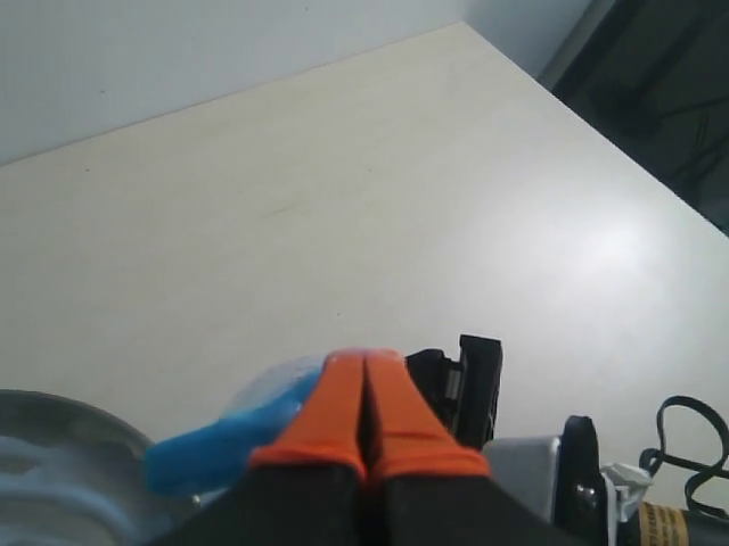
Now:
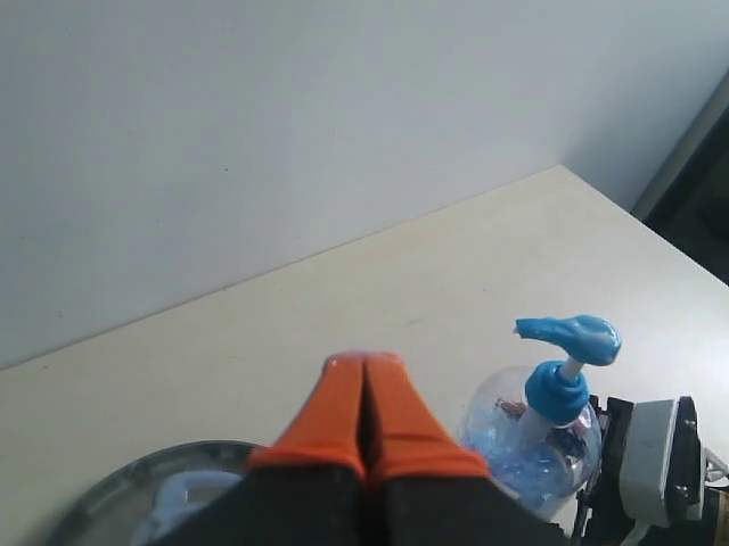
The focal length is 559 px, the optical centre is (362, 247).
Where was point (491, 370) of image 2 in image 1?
[378, 265]
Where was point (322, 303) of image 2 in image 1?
[149, 186]
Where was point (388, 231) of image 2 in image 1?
[248, 90]
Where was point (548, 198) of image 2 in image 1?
[451, 54]
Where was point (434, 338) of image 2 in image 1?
[306, 228]
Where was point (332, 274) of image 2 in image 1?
[164, 147]
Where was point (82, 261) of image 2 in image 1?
out of view
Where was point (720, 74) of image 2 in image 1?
out of view
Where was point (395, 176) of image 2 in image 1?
[247, 6]
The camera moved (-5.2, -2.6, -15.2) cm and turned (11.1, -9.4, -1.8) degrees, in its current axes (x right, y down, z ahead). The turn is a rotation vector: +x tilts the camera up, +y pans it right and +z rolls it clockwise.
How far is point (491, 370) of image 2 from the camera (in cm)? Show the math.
In image 1: (378, 265)
Lens distortion: small
Corrected for the turn = (378, 265) rotated by (-11.1, 9.4, 1.8) degrees = (471, 379)
Shift in x = 471 - 491 = -20 px
Pixels from centre = 471 - 362 = 109 px
Depth = (focal length × move right - pixels from centre × move ahead) / shift = (559 × (-5.2) - 109 × (-15.2)) / (-20) = (-2906.8 - (-1656.8)) / (-20) = -1250 / (-20) = 62.5 cm
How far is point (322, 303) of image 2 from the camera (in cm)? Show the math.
In image 1: (149, 186)
Lens distortion: small
Corrected for the turn = (149, 186) rotated by (-11.1, 9.4, 1.8) degrees = (250, 290)
Shift in x = 250 - 322 = -72 px
Pixels from centre = 250 - 362 = -112 px
Depth = (focal length × move right - pixels from centre × move ahead) / shift = (559 × (-5.2) - (-112) × (-15.2)) / (-72) = (-2906.8 - 1702.4) / (-72) = -4609.2 / (-72) = 64.0 cm
